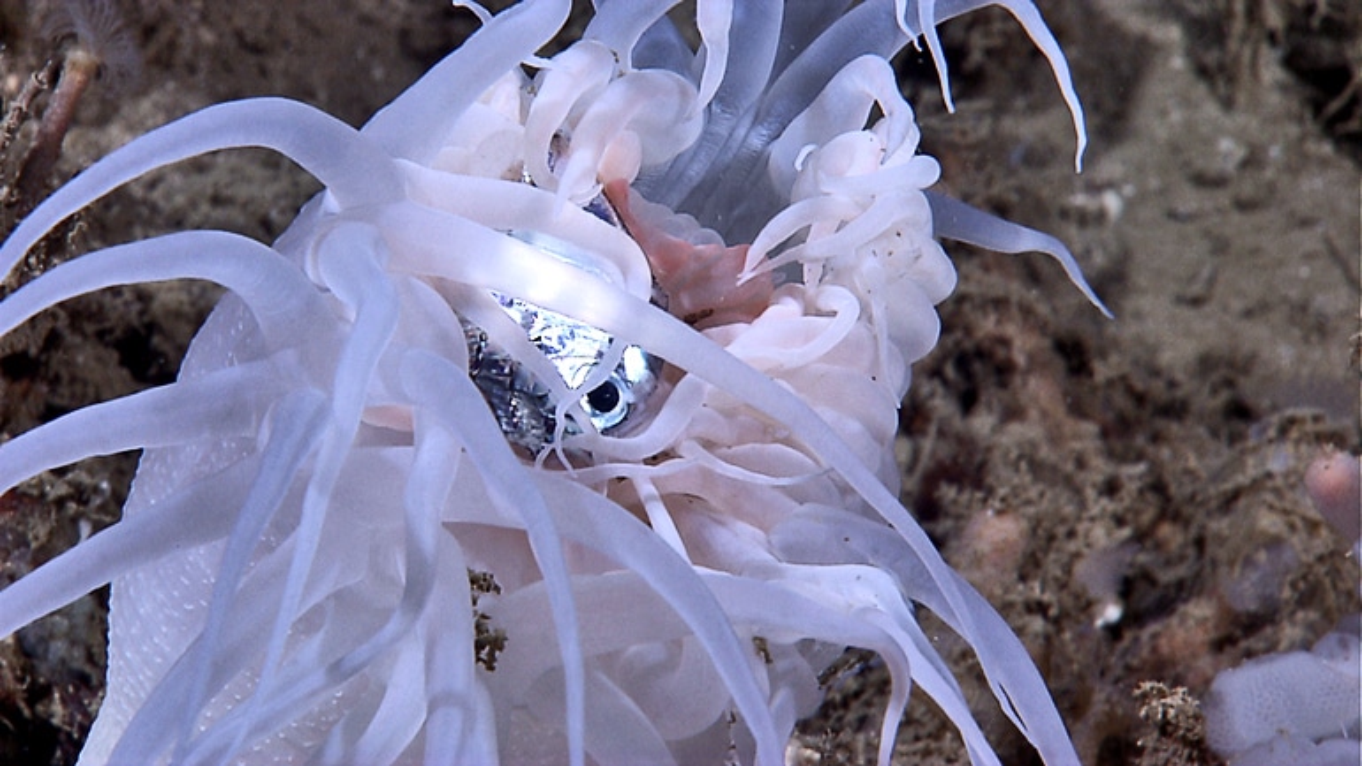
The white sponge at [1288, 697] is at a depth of 31.1 cm.
